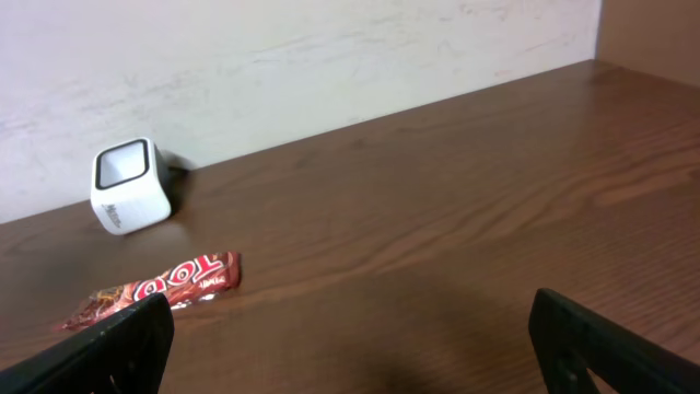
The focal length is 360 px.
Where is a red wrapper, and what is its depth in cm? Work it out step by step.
Location: (205, 275)
Endpoints: (60, 326), (240, 265)
Apparent size = sqrt((240 - 60)^2 + (326 - 265)^2) = 190 px
True size ≈ 19.0 cm
Depth = focal length * true size / apparent size = 360 * 19.0 / 190 = 36.0 cm
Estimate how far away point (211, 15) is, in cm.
49.1
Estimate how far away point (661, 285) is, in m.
0.25
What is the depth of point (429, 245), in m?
0.33
